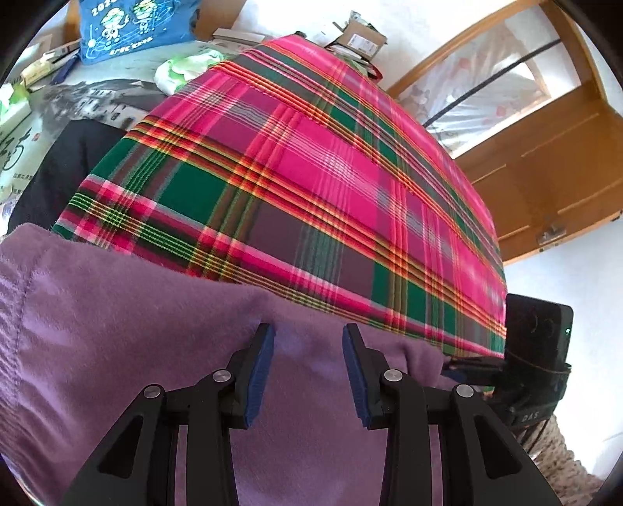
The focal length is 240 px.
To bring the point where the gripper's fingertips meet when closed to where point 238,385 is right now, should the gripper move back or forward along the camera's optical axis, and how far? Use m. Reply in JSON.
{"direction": "back", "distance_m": 0.059}

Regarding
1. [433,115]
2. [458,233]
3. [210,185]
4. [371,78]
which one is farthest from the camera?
[433,115]

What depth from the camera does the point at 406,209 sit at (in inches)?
10.47

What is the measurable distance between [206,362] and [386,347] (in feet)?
0.376

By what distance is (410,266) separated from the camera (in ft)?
0.771

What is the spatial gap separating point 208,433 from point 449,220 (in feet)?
1.323

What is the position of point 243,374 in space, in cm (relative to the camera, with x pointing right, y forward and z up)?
(-2.4, 7.7, -3.8)

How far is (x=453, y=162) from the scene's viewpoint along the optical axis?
1.679ft

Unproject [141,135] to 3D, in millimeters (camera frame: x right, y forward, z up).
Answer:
(-123, 122, 96)

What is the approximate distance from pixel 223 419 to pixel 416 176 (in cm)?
36.5

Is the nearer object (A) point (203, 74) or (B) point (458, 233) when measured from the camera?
(A) point (203, 74)

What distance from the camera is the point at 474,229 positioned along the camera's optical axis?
0.426m

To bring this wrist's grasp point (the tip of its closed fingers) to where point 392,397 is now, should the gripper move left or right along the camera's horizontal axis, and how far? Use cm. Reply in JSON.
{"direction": "right", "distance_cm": 2.8}

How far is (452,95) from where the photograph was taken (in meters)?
1.092

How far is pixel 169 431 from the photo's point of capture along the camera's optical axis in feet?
0.183

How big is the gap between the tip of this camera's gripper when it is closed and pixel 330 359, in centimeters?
2.1

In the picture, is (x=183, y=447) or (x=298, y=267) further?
(x=298, y=267)

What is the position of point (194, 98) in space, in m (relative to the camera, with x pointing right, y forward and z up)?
(-0.102, 0.153, 0.148)

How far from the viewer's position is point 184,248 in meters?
0.125

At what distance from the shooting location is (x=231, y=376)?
0.244 ft

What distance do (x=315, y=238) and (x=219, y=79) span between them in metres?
0.193

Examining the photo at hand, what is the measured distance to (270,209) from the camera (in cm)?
16.4

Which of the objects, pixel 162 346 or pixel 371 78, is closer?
pixel 162 346

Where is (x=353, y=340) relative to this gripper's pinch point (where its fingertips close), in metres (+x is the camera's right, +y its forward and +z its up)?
(0.019, -0.029, 0.003)

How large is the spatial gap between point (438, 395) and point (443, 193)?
15.65 inches

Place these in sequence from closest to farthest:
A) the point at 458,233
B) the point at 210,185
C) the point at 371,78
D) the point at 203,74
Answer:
1. the point at 210,185
2. the point at 203,74
3. the point at 458,233
4. the point at 371,78

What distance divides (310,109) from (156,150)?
17.6cm
